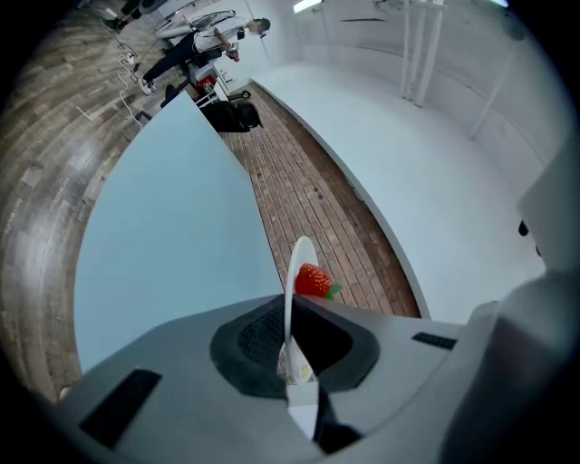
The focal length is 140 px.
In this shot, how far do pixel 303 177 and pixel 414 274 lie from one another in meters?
0.92

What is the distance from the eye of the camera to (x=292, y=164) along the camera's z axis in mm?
1061

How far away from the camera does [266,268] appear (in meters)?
0.66

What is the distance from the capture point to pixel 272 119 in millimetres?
1412

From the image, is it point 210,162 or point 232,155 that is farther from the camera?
point 232,155

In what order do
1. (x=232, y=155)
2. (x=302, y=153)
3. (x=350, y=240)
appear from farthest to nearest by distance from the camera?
(x=302, y=153), (x=232, y=155), (x=350, y=240)

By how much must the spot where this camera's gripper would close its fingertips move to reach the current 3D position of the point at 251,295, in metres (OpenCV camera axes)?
(-0.141, 0.176, 0.327)

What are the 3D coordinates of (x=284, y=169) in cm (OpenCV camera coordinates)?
(-4.9, -48.4, 105.9)

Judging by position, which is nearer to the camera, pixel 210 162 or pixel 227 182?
pixel 210 162

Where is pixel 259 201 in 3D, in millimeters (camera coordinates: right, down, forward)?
(-229, -210, 1005)

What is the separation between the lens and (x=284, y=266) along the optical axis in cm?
80.3

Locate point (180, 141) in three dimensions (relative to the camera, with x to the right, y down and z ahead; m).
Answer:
(-0.375, -0.301, 0.348)

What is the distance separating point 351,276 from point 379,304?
0.22 m

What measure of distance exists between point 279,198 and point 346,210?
0.47 metres

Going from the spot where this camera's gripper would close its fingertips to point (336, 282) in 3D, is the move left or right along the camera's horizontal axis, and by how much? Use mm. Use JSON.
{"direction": "right", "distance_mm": 247}

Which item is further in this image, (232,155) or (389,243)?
(232,155)

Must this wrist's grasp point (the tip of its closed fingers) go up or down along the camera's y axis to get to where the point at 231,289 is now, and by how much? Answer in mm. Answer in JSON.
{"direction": "down", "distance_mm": 118}

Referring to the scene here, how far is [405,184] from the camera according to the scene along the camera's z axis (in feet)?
2.08

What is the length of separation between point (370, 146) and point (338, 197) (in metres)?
0.43

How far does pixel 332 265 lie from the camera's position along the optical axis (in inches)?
29.15

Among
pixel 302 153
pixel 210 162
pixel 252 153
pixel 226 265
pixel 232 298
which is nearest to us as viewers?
pixel 232 298

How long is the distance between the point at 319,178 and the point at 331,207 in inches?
10.02

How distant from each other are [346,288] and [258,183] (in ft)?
3.21

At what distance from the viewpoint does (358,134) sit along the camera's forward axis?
839 millimetres

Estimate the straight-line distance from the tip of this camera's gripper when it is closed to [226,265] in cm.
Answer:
34.3

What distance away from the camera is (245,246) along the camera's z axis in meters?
0.55

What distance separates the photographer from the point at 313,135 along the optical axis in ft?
3.43
